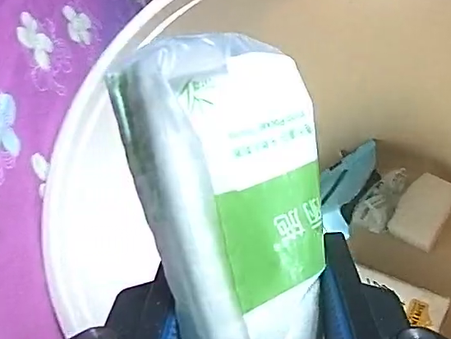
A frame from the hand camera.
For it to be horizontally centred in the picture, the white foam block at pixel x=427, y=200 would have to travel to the left.
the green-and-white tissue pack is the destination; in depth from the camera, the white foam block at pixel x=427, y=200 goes closer
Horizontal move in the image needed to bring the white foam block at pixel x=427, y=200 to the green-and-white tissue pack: left.
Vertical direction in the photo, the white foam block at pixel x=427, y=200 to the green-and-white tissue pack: up.
